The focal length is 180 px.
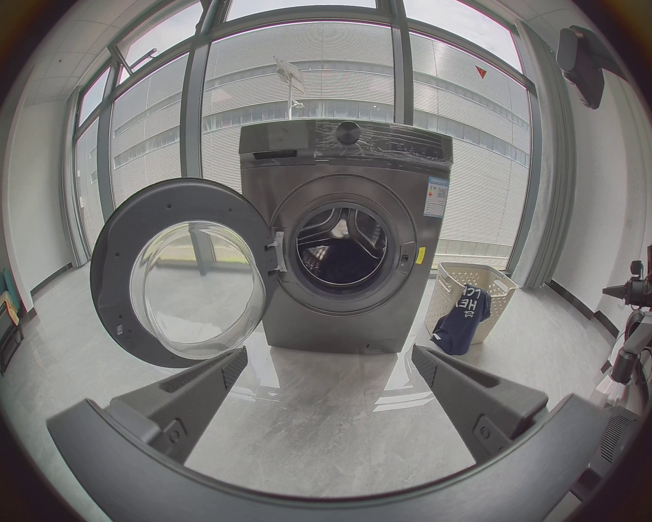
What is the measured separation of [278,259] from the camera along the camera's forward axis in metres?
0.54

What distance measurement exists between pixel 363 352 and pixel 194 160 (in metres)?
1.60

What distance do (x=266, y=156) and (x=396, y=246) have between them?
17.18 inches

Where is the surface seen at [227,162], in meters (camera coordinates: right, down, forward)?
(-0.714, -0.717, 1.080)

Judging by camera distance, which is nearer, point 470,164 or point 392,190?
point 392,190

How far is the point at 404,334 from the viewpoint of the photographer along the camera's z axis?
633 millimetres

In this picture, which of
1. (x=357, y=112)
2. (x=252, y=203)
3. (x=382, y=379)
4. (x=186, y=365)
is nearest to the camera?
(x=186, y=365)

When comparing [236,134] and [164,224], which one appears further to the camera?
[236,134]

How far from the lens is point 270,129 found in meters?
0.38

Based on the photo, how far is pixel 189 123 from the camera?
83.6 cm

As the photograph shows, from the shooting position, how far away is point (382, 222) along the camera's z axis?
46.6cm

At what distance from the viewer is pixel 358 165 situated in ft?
1.32

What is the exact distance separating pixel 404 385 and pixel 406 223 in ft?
1.95

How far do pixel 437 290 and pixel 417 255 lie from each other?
1.263 ft

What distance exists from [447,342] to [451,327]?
2.70 inches

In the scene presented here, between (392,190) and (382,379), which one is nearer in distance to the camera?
(392,190)

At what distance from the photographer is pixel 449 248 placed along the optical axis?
4.273ft

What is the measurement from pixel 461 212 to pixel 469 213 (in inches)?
3.40

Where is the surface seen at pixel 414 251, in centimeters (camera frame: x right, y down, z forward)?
(26.5, -2.7, 49.4)

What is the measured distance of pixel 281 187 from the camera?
44.2 cm

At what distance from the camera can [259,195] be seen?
45.3 centimetres

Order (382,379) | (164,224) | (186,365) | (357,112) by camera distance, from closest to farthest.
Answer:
(164,224) → (186,365) → (382,379) → (357,112)

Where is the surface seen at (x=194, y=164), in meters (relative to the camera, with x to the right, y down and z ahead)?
(-0.952, -0.694, 0.996)
